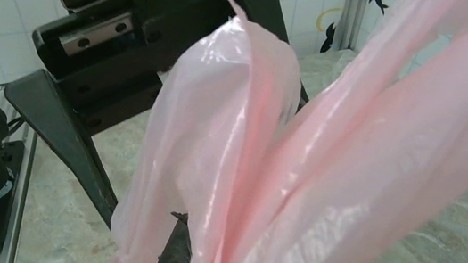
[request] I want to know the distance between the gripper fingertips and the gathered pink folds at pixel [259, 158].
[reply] Roughly 2.7 centimetres.
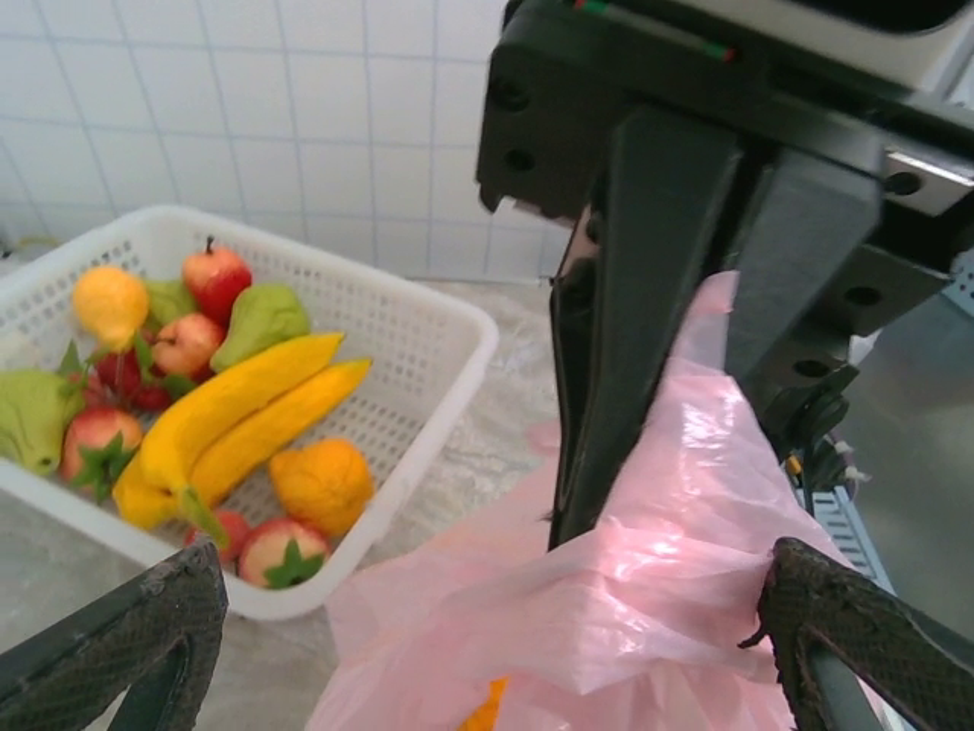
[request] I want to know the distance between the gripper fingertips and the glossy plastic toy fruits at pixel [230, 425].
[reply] Roughly 37.7 centimetres.
